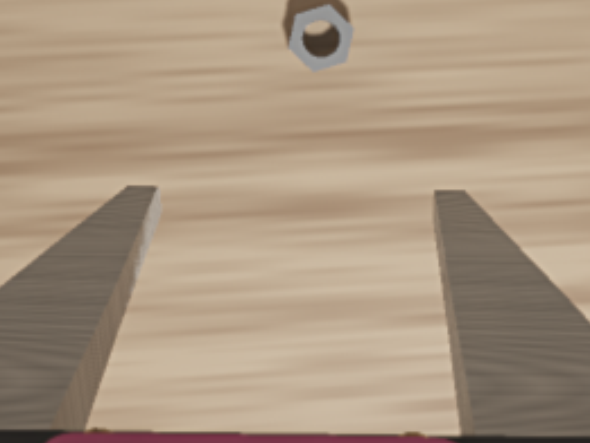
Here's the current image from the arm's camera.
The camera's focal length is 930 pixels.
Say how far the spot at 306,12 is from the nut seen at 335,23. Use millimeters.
Roughly 8 millimetres
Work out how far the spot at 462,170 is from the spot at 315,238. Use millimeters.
Roughly 46 millimetres
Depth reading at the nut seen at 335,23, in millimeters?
Roughly 245 millimetres
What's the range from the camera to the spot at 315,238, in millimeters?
Roughly 263 millimetres
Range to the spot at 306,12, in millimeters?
Roughly 245 millimetres
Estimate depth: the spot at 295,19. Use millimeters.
Roughly 245 millimetres
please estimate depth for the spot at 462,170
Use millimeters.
Roughly 260 millimetres
